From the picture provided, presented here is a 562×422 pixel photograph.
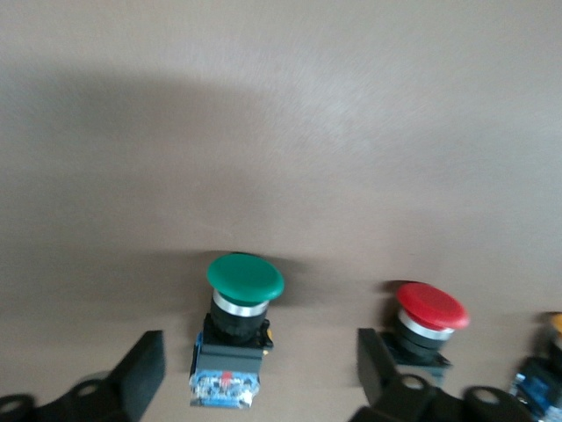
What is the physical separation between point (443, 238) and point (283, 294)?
9.9 centimetres

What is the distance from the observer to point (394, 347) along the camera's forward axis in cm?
19.7

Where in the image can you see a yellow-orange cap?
[555, 323]

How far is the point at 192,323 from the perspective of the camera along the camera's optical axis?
0.19 meters

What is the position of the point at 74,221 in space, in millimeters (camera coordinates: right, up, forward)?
(-101, -4, 163)

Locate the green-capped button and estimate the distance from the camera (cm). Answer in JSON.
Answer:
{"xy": [239, 326], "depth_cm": 16.3}

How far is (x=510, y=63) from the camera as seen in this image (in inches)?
6.85

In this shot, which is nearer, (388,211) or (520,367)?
(388,211)

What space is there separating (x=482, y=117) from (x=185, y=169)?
15.7 centimetres

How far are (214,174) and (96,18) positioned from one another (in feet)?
0.27

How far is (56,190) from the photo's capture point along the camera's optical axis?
0.517 ft

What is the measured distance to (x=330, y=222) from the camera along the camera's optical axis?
18.4cm

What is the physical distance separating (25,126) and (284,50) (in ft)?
0.40

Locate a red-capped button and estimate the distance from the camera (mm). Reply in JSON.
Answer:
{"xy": [428, 310], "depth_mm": 180}

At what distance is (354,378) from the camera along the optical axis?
218 millimetres

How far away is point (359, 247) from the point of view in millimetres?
191

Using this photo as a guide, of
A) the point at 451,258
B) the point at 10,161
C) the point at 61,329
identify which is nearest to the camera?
the point at 10,161

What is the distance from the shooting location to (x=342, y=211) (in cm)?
18.3

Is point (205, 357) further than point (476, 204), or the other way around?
point (476, 204)

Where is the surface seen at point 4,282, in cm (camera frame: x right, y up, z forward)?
(-13.7, -3.5, 16.6)
